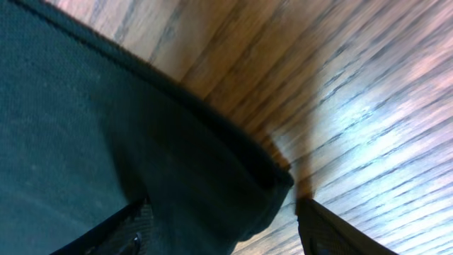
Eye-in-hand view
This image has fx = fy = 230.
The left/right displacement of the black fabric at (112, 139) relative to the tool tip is 0.04m left.
